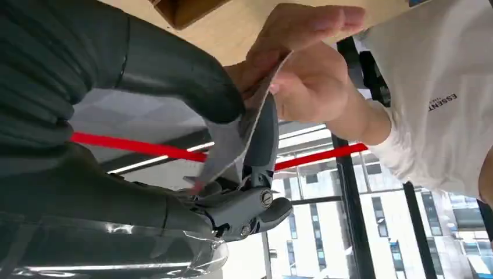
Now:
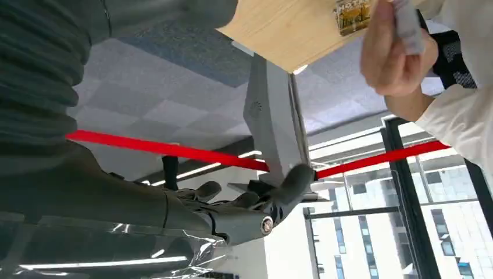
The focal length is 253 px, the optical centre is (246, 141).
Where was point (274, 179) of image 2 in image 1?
[229, 175]
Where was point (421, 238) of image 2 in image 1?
[360, 223]
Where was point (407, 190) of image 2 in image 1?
[348, 182]
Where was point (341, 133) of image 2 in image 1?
[296, 127]
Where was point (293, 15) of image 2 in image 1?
[243, 38]
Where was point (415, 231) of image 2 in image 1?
[356, 217]
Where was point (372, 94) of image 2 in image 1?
hidden
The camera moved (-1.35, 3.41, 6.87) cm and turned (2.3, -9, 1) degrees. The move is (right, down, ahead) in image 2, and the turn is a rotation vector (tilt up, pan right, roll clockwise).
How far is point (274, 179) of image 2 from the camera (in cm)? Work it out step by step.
Match in image 1: (229, 175)
Lens distortion: small
Without the rotation = (229, 175) rotated by (-2.3, 9, -1) degrees = (270, 185)
Shift in y = 185 - 179 = 6 px, too small to triangulate
Depth ≈ 121.5 cm
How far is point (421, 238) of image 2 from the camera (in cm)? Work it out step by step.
Match in image 1: (360, 223)
Lens distortion: small
Without the rotation = (360, 223) rotated by (-2.3, 9, -1) degrees = (416, 240)
Shift in x = 416 - 421 = -5 px, too small to triangulate
Depth ≈ 243.6 cm
